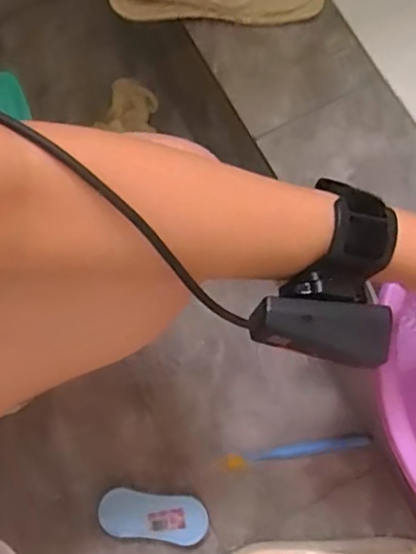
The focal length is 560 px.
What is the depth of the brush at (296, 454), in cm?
70.5
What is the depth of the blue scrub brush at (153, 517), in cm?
67.9
